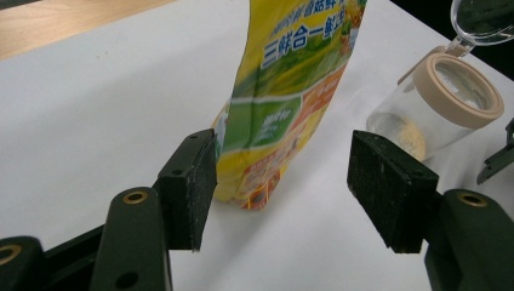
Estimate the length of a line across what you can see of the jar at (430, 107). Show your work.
Real size ≈ 7.3 cm
Endpoints: (403, 81), (461, 137)
Apparent size = sqrt((461 - 403)^2 + (137 - 81)^2) = 81 px
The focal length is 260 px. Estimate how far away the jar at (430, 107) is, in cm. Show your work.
Depth = focal length * real size / apparent size = 260 * 7.3 / 81 = 23.4 cm
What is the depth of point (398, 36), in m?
0.438
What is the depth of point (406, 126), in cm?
26.2
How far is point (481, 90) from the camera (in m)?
0.252
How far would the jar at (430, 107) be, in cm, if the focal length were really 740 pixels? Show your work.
Depth = focal length * real size / apparent size = 740 * 7.3 / 81 = 66.7 cm
